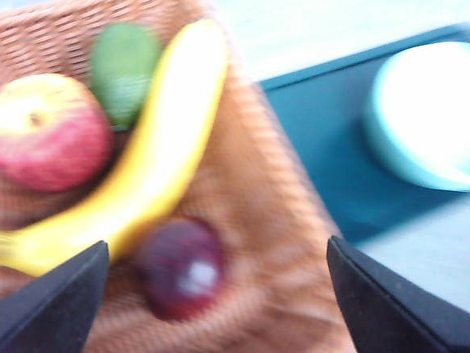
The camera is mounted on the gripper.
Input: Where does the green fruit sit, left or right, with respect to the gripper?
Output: left
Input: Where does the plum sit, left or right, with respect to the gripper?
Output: left
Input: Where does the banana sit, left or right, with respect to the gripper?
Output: left
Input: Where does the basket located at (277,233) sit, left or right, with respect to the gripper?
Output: right
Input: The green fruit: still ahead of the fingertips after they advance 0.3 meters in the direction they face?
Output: No
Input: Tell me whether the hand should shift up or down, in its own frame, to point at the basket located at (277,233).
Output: down
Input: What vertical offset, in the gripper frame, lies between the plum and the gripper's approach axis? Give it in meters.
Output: down 0.049
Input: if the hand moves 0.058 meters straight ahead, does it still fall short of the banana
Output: Yes
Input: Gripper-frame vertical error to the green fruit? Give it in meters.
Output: up 0.041
